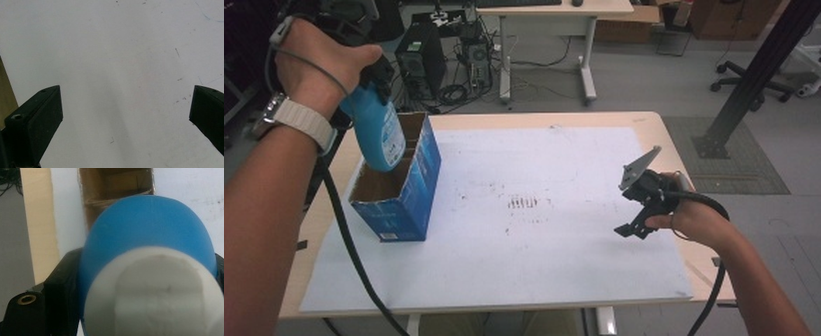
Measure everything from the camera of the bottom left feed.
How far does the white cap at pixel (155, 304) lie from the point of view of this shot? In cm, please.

5.8 cm

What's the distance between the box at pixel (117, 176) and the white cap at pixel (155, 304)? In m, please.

0.416 m

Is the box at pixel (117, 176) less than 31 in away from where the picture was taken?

yes

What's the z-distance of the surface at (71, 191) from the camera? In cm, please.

46.5 cm

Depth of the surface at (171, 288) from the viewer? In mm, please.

59 mm

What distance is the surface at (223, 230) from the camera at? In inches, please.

15.8 in

